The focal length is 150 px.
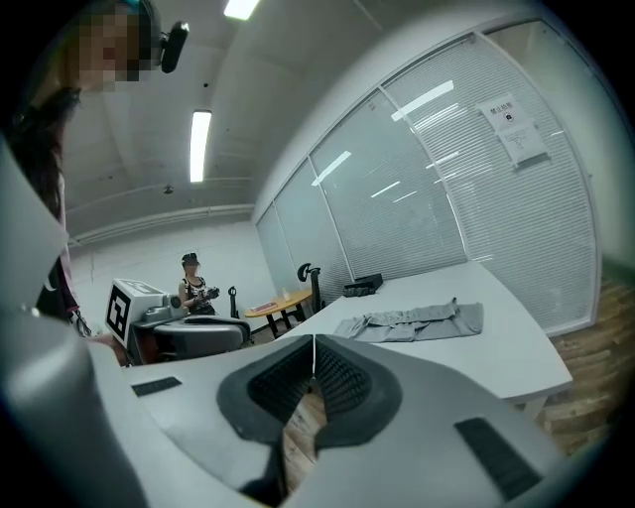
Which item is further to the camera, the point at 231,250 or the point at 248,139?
the point at 231,250

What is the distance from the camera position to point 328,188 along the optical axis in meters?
1.52

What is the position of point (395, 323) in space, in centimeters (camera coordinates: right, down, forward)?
(28.4, 24.7, 48.7)

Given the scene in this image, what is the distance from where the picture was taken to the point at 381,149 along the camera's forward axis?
40.58 inches

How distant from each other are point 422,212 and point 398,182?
303mm

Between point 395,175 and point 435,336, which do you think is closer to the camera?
point 435,336

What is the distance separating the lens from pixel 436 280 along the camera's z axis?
73.6 cm

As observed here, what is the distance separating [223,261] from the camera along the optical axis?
2664mm

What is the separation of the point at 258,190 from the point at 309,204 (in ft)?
4.88

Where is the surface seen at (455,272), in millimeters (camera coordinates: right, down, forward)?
(820, 94, 703)

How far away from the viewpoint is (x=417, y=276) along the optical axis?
0.96 m

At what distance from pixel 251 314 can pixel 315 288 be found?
903mm

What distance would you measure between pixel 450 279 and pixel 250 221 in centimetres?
347.1

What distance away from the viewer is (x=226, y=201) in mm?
2807

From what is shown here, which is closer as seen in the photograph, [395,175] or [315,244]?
[395,175]

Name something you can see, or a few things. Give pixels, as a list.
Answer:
- person [192,279]

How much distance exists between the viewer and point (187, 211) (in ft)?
6.87

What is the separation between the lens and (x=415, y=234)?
1025 millimetres
